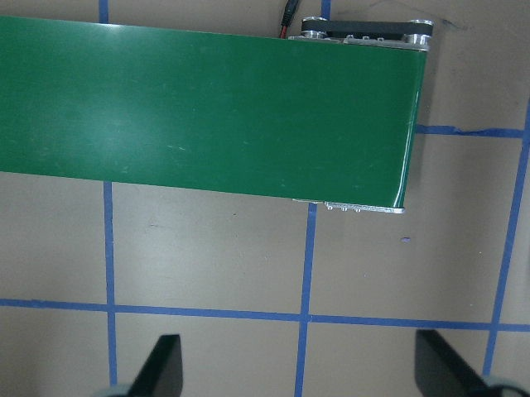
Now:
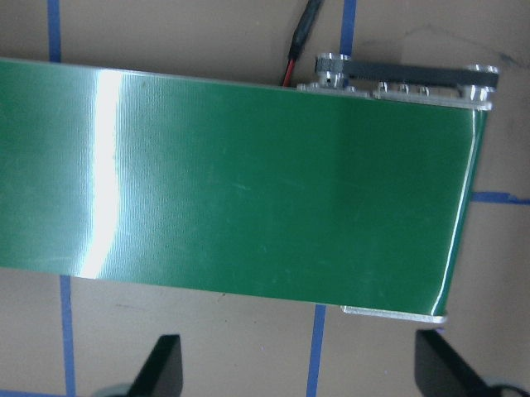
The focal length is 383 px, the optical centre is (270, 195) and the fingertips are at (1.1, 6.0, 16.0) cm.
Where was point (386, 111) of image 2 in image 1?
[349, 51]
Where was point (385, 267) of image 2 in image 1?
[354, 169]
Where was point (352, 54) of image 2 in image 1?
[330, 19]
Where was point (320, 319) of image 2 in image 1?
[312, 230]
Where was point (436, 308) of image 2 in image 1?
[397, 202]
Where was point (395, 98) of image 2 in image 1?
[358, 43]
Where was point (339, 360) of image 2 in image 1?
[327, 266]
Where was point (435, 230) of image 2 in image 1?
[391, 141]
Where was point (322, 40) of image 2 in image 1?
[307, 11]
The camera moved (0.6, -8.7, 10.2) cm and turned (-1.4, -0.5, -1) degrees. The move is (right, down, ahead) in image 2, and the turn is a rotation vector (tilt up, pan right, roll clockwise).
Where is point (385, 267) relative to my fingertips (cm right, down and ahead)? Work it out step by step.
In image 1: (354, 169)
Lens distortion: small
With the camera's turn undone = (354, 169) rotated by (1.4, 0.5, 1) degrees = (358, 161)
Parallax in y = 161 - 267 = -106 px
Pixels from centre = 161 - 195 = -34 px
Depth = (focal length * move down - pixels from centre * move ahead) / parallax = (383 * (-8.7) - (-34) * 10.2) / (-106) = (-3332.1 - (-346.8)) / (-106) = -2985.3 / (-106) = 28.2 cm
Right of the camera = (x - centre x) * depth / focal length = (385 - 270) * 28.2 / 383 = 8.5 cm
Down from the camera = (y - centre y) * depth / focal length = (267 - 195) * 28.2 / 383 = 5.3 cm
From the fingertips = (right, down, depth) - fingertips = (8.5, 5.3, 28.2) - (1.1, 6.0, 16.0) = (7.4, -0.7, 12.2) cm
Would the fingertips close on that exact spot? no
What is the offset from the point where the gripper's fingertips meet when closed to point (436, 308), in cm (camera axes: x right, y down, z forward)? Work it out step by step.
In image 1: (397, 202)
Lens distortion: small
With the camera's turn undone = (397, 202) rotated by (1.4, 0.5, 1) degrees = (401, 195)
Parallax in y = 195 - 308 = -113 px
Pixels from centre = 195 - 195 = 0 px
Depth = (focal length * move down - pixels from centre * move ahead) / parallax = (383 * (-8.7) - 0 * 10.2) / (-113) = (-3332.1 - 0) / (-113) = -3332.1 / (-113) = 29.5 cm
Right of the camera = (x - centre x) * depth / focal length = (436 - 270) * 29.5 / 383 = 12.8 cm
Down from the camera = (y - centre y) * depth / focal length = (308 - 195) * 29.5 / 383 = 8.7 cm
From the fingertips = (right, down, depth) - fingertips = (12.8, 8.7, 29.5) - (1.1, 6.0, 16.0) = (11.7, 2.7, 13.5) cm
Would the fingertips close on that exact spot? no
